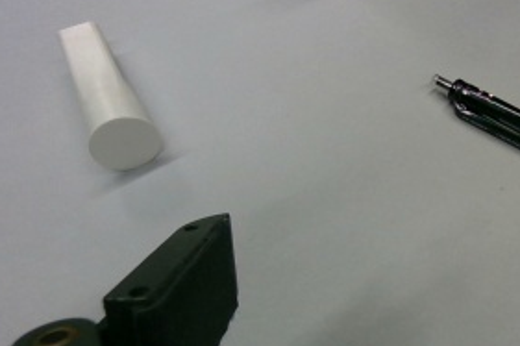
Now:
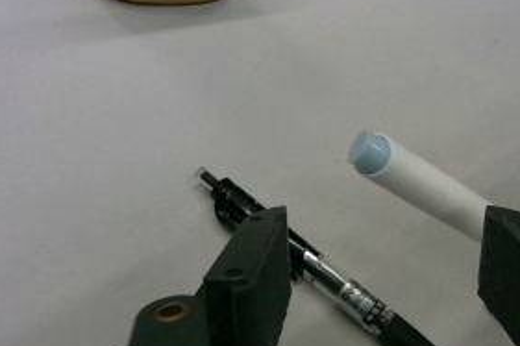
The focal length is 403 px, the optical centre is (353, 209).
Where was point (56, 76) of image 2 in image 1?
[302, 28]
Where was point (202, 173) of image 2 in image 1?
[437, 78]
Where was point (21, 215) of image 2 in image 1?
[316, 122]
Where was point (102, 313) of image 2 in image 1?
[392, 182]
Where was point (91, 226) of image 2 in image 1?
[364, 126]
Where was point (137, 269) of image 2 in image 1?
[406, 152]
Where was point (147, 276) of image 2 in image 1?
[415, 157]
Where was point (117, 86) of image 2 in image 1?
[346, 28]
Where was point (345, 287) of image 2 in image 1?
out of view
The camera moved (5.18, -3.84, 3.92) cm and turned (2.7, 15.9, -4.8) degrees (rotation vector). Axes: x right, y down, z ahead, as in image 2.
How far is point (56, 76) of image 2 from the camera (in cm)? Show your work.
Match in image 1: (302, 28)
Lens distortion: small
With the camera's turn undone = (302, 28) rotated by (-2.7, -15.9, 4.8) degrees = (200, 30)
Shift in x = 200 - 56 = 144 px
Pixels from centre = 200 - 353 = -153 px
Depth = (focal length * move right - pixels from centre * move ahead) / shift = (403 * 5.18 - (-153) * 3.92) / 144 = (2087.54 - (-599.76)) / 144 = 2687.3 / 144 = 18.7 cm
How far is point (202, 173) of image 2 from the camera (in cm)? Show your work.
Match in image 1: (437, 78)
Lens distortion: small
With the camera's turn undone = (437, 78) rotated by (-2.7, -15.9, 4.8) degrees = (333, 104)
Shift in x = 333 - 202 = 131 px
Pixels from centre = 333 - 353 = -20 px
Depth = (focal length * move right - pixels from centre * move ahead) / shift = (403 * 5.18 - (-20) * 3.92) / 131 = (2087.54 - (-78.4)) / 131 = 2165.94 / 131 = 16.5 cm
